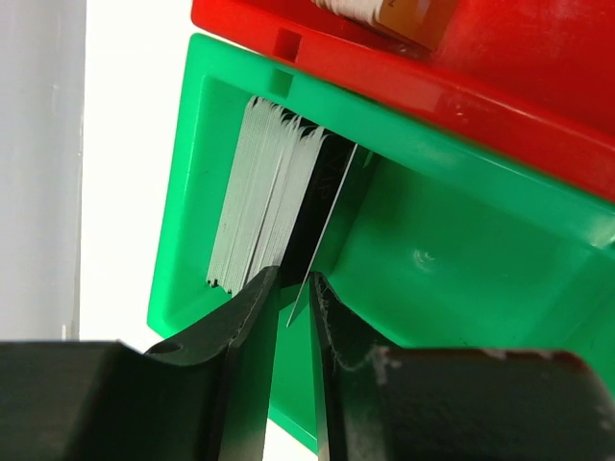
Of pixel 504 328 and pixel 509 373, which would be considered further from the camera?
pixel 504 328

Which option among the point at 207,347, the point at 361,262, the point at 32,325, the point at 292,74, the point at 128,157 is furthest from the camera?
the point at 32,325

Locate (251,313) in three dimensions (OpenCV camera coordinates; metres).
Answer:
(-0.014, 0.020, 0.098)

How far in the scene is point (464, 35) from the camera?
0.137m

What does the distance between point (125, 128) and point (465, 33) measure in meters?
0.215

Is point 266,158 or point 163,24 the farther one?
point 163,24

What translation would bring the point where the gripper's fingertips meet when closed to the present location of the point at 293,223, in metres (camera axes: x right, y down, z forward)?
(0.001, -0.021, -0.015)

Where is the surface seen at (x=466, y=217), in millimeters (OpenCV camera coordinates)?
(69, -7, 162)

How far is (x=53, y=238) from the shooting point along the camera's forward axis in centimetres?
32.5

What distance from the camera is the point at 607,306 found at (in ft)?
0.471

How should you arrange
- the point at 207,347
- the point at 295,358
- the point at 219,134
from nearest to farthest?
the point at 207,347 → the point at 219,134 → the point at 295,358

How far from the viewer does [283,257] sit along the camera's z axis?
0.141m

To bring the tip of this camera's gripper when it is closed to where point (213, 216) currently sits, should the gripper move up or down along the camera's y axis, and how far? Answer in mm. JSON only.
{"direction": "up", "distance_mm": 24}

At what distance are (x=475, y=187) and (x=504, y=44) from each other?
8.0 centimetres

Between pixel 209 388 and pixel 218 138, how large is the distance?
0.095m

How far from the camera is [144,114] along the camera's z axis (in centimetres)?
24.1

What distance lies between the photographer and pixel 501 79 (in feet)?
0.446

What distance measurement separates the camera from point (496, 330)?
0.170 metres

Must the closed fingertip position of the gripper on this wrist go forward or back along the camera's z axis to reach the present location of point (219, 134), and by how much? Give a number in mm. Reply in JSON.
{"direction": "back", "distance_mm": 22}

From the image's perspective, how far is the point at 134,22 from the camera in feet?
0.728

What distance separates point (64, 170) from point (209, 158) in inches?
9.18

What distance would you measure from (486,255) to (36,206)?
12.72 inches

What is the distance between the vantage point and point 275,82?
102 mm

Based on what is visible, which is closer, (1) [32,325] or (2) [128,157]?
(2) [128,157]

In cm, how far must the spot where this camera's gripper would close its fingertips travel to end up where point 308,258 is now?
1.1

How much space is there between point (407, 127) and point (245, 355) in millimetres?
63

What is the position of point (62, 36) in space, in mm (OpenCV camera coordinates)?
(-162, -132, 249)
